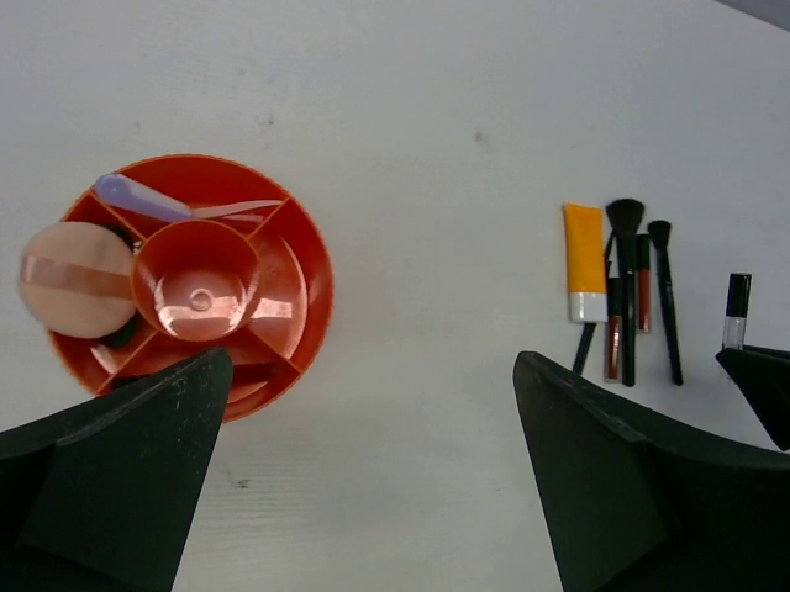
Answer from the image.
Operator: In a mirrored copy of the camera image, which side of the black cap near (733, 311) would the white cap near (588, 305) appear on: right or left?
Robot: Right
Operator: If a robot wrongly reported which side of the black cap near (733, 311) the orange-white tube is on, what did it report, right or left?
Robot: Right
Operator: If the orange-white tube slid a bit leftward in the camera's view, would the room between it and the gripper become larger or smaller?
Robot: Smaller
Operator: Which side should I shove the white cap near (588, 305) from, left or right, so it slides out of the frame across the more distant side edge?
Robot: Right
